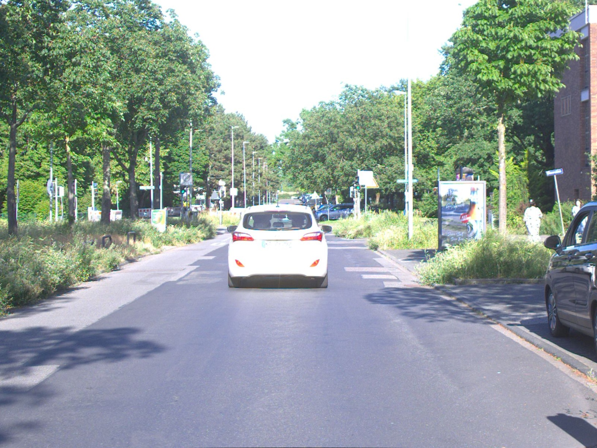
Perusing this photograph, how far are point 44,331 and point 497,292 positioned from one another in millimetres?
8925

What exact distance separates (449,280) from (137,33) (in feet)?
87.2

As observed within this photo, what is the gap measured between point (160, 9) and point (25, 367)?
3983cm

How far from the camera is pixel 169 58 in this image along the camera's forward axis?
50749 millimetres

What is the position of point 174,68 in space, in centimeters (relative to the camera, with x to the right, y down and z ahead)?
(-464, -581, 4801)

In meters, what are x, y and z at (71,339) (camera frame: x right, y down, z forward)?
(-2.61, 1.32, 14.71)

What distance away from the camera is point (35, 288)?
63.5ft

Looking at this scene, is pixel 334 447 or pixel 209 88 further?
pixel 209 88

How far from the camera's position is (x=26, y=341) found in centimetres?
1463

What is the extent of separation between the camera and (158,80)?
48.0 meters

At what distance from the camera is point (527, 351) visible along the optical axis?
13.5m

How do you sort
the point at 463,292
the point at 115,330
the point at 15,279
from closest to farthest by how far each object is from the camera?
the point at 115,330 → the point at 15,279 → the point at 463,292

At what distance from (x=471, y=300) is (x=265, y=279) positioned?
13.2 ft

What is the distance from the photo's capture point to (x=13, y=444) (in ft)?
26.8

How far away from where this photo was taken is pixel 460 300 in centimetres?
2090

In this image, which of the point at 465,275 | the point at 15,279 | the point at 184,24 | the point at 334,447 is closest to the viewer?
the point at 334,447

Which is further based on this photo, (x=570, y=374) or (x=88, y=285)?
(x=88, y=285)

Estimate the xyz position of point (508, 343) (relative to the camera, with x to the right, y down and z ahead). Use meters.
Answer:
(2.32, 1.31, 14.17)

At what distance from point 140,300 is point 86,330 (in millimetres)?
4769

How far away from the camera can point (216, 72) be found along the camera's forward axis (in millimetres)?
58701

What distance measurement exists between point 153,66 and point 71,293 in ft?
83.3

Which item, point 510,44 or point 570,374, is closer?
point 570,374

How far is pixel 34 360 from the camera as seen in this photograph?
41.2ft
